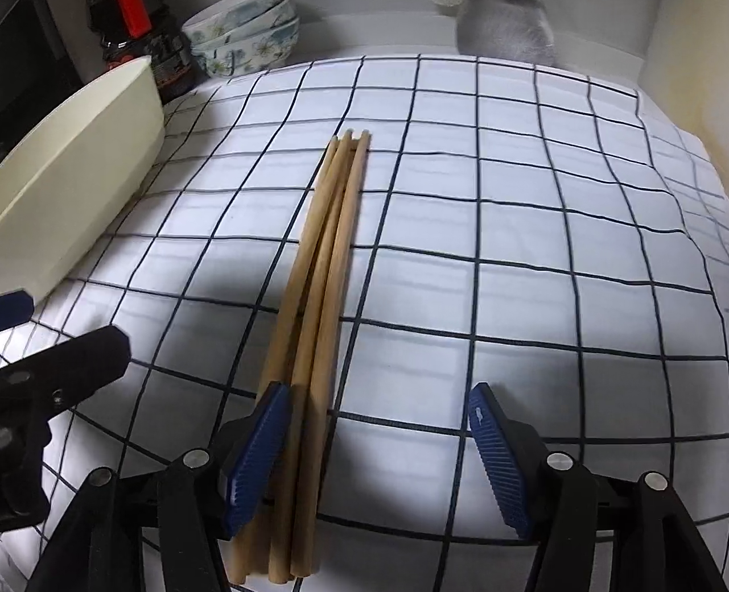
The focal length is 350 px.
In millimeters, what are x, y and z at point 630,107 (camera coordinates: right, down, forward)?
(215, -160, 194)

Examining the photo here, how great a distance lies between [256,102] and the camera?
254 millimetres

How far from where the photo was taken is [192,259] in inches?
6.92

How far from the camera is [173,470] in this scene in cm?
6.8

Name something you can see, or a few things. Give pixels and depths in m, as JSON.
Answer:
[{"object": "checked cloth", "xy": [492, 264], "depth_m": 0.151}]

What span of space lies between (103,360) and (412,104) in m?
0.242

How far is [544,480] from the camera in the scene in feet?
0.215

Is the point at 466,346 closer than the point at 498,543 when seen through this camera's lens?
No

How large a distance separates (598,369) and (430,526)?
9.0 cm

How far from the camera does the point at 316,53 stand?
13.17 inches

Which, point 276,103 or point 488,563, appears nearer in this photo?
point 488,563

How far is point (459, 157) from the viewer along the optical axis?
0.193 metres

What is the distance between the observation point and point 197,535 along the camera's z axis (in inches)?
2.00

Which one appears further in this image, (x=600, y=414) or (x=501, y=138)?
(x=501, y=138)

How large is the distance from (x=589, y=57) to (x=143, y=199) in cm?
47.8

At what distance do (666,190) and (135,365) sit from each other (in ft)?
1.095

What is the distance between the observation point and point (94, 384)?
3.16 inches

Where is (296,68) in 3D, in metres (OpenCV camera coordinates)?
(-0.062, -0.203, 0.261)
